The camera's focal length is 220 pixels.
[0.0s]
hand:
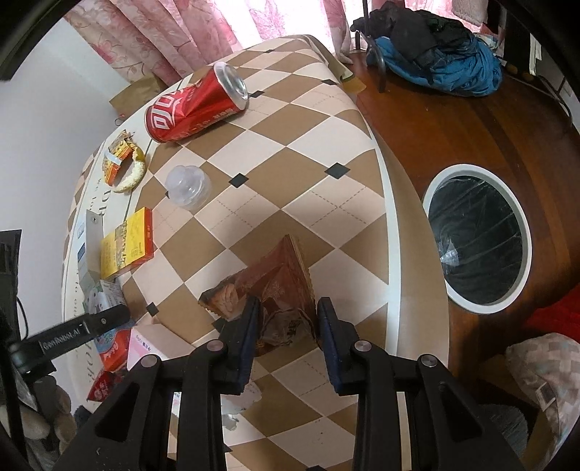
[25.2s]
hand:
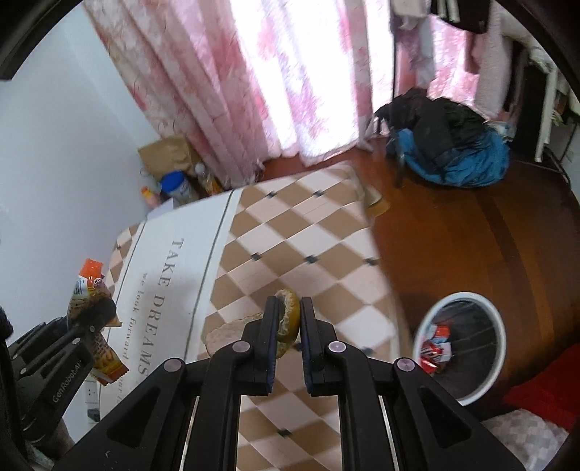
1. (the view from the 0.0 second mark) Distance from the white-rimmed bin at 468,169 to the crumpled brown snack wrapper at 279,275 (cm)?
38.3
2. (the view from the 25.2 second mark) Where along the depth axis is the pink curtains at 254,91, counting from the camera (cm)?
73.3
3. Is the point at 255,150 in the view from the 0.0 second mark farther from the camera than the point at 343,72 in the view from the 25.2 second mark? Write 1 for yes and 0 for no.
0
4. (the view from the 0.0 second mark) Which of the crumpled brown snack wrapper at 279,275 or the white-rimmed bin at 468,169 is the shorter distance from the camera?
crumpled brown snack wrapper
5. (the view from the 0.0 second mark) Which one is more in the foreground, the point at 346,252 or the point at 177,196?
point at 346,252
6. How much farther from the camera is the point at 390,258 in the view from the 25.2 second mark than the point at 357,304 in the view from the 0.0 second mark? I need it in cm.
59.4
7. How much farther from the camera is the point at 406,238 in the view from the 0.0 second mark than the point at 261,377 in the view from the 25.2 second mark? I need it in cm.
7.3
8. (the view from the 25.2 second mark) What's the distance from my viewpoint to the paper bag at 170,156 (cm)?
92.7
